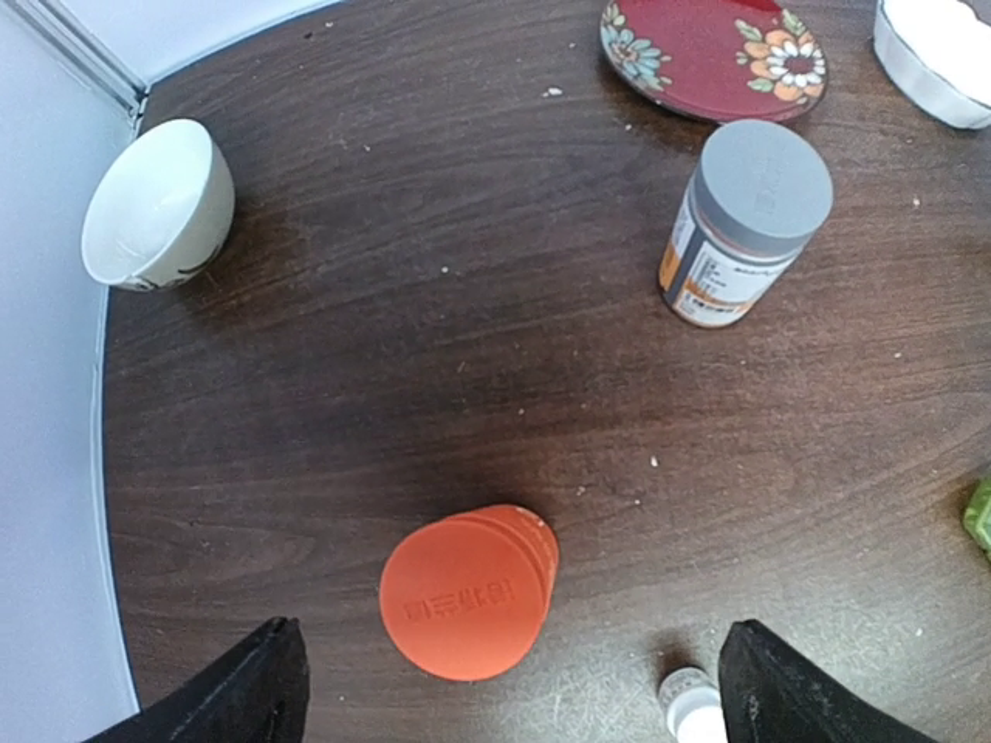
### On a round trip from its current spot to the white bottle cap at x=689, y=697 and back, does the gripper's return leg head left in the camera view?
A. no
B. yes
B

### To tow the orange cap at x=469, y=579 over to the white bottle cap at x=689, y=697, which way should the robot drag it, right or left?
A. left
B. right
B

### In a y-up frame laid over the photo, is the y component of the offset vector from the white bottle cap at x=689, y=697 toward the orange cap at x=469, y=579 negative or positive?
A. positive
B. negative
A

